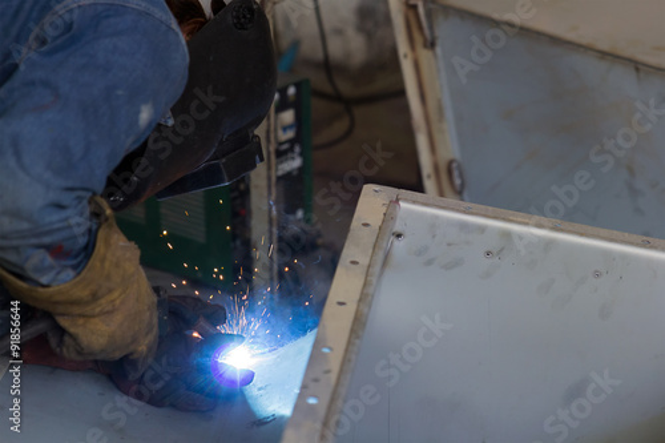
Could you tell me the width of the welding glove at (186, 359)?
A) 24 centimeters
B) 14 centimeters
B) 14 centimeters
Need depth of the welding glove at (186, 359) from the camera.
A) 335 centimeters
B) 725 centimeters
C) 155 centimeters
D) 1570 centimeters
C) 155 centimeters
